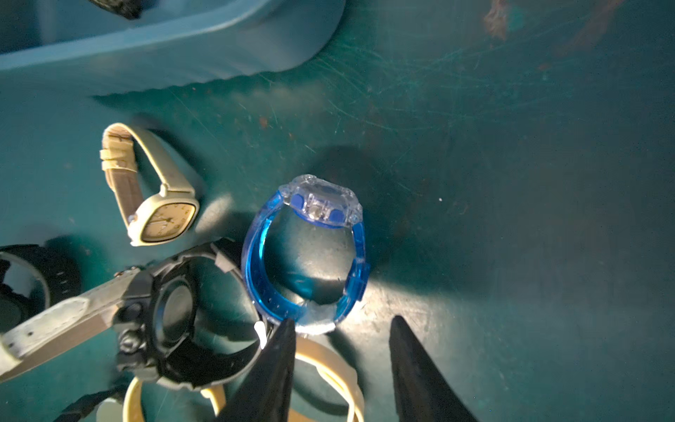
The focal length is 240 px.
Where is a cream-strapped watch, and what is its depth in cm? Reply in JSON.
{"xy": [158, 218], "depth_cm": 13.9}
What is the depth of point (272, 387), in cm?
6.6
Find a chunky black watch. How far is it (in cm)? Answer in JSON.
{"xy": [160, 353], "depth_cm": 12.3}
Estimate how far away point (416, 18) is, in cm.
12.8
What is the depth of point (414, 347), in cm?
7.6
